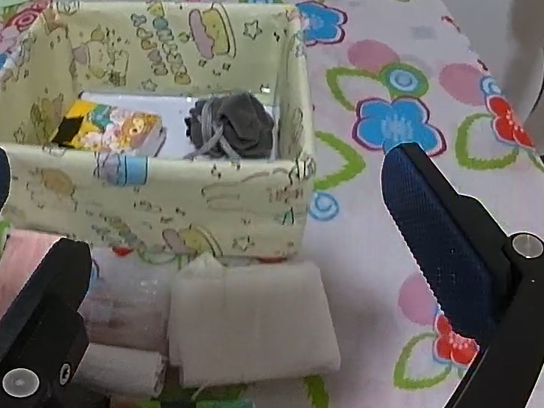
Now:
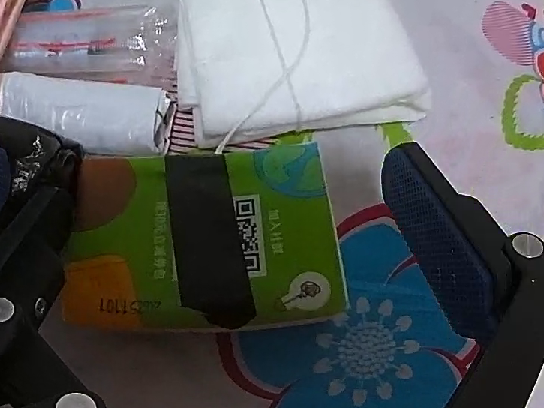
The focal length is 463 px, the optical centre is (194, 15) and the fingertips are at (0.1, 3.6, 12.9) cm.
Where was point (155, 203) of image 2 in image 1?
out of view
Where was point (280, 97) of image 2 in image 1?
[237, 365]
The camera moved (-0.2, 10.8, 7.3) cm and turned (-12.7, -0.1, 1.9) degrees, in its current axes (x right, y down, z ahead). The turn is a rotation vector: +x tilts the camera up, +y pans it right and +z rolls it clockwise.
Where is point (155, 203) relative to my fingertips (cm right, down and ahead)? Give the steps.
In image 1: out of view, so can't triangulate
Depth by eye ≈ 11.8 cm
Right of the camera ≈ -1.1 cm
Down from the camera ≈ 5.1 cm
From the fingertips = (right, down, depth) - fingertips = (-1.1, 5.1, 11.8) - (0.1, 3.6, 12.9) = (-1.2, 1.5, -1.1) cm
Between the fingers? maybe
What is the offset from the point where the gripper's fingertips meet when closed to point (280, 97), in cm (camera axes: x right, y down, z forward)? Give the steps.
In image 1: (237, 365)
Lens distortion: too large to triangulate
Depth by eye ≈ 14.7 cm
Right of the camera = (x - centre x) × depth / focal length = (280 - 194) × 14.7 / 463 = 2.7 cm
Down from the camera = (y - centre y) × depth / focal length = (97 - 15) × 14.7 / 463 = 2.6 cm
From the fingertips = (right, down, depth) - fingertips = (2.7, 2.6, 14.7) - (0.1, 3.6, 12.9) = (2.6, -1.0, 1.8) cm
Between the fingers? no
